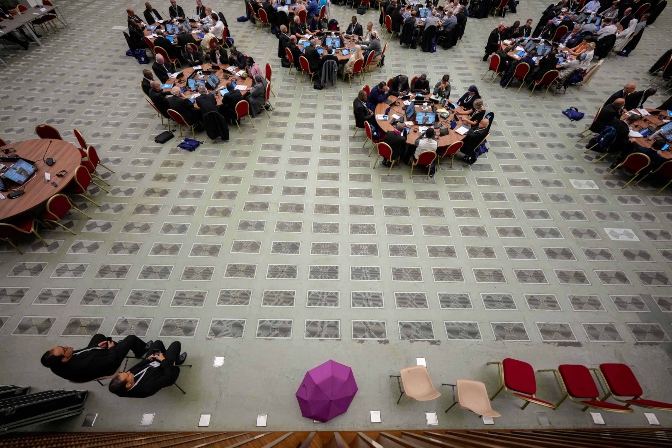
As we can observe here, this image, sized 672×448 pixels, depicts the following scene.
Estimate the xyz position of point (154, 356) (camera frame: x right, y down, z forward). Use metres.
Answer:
(-2.57, 1.87, 4.33)

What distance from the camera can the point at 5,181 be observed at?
5.93 meters

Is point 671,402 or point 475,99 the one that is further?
point 475,99

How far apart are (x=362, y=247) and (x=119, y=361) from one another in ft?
14.4

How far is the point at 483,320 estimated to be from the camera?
5.45 meters

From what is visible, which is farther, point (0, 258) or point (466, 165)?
point (466, 165)

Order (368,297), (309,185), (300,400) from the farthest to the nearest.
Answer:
(309,185)
(368,297)
(300,400)

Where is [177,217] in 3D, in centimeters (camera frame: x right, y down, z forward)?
(-349, -15, 675)

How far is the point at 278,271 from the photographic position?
5969 millimetres

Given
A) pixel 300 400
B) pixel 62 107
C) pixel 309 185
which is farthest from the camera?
pixel 62 107

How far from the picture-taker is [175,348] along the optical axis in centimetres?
457

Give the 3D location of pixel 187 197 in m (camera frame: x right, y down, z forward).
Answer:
(-3.45, -0.62, 7.14)

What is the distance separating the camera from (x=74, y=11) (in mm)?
14281

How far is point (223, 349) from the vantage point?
500 cm

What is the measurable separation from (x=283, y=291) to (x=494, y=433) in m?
3.76

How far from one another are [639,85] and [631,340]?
1090cm

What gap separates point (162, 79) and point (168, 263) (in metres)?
6.17

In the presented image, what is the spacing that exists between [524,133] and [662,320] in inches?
226

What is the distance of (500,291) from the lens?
5832 mm

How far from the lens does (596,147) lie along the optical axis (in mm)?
8328

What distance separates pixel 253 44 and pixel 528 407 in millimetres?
14430

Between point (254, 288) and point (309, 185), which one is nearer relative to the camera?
point (254, 288)

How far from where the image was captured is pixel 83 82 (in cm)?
1016
